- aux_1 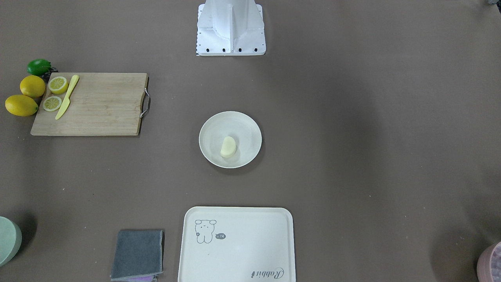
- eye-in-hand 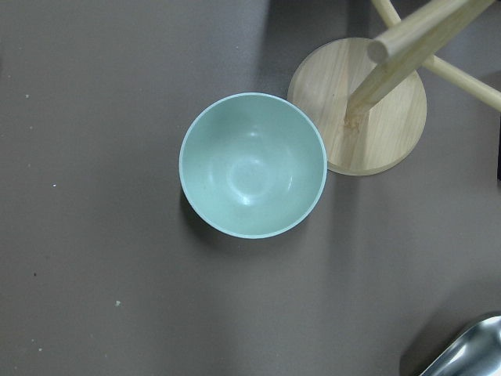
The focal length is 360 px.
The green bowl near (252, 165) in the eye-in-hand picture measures 5.3 inches across.
